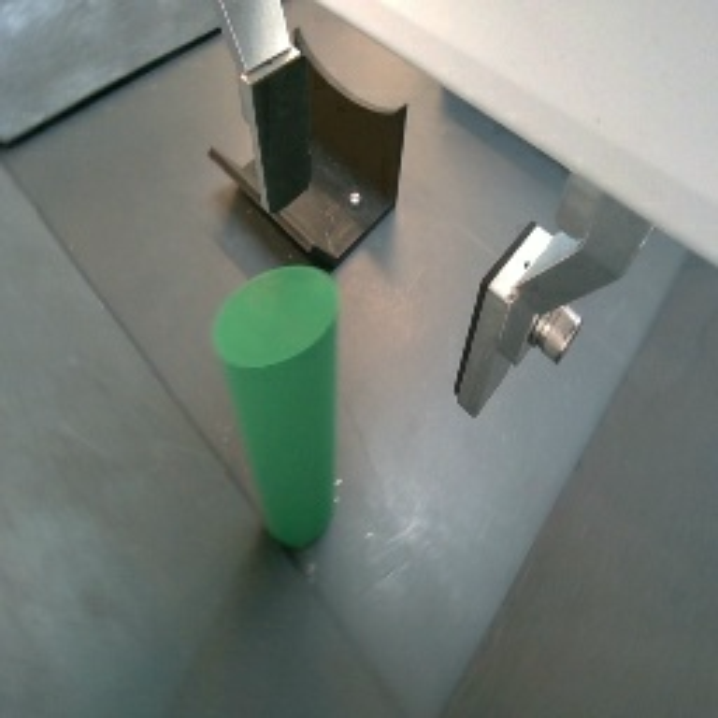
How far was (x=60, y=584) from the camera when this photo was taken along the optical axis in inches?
6.66

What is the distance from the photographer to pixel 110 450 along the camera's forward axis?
22.8 centimetres

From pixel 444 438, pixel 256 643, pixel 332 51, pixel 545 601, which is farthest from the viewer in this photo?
pixel 332 51

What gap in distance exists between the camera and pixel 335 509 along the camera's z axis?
272 millimetres

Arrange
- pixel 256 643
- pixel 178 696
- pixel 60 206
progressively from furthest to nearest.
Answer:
1. pixel 60 206
2. pixel 256 643
3. pixel 178 696

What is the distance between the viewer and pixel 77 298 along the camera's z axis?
0.305m

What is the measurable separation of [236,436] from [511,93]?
0.821 ft

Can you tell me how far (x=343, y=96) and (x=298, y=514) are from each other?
264 mm

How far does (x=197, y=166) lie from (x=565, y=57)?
39.1 centimetres

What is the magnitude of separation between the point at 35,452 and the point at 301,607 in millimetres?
140

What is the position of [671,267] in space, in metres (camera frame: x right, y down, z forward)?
(0.272, -0.058, 0.368)

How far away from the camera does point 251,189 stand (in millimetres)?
340

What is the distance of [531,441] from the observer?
11.64 inches

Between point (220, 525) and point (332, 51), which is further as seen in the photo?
point (332, 51)

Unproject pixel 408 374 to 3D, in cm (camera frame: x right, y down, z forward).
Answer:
(4.1, 0.8, 31.6)

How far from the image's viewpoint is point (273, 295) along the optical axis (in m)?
0.147

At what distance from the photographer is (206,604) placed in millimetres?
198

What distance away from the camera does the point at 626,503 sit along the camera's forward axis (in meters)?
0.240

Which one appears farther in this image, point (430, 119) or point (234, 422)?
point (430, 119)

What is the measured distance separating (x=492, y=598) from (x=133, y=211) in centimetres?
35.9

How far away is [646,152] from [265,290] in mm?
111

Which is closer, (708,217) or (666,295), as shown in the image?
(708,217)

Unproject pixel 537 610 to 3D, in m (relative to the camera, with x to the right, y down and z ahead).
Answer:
(0.098, 0.099, 0.228)
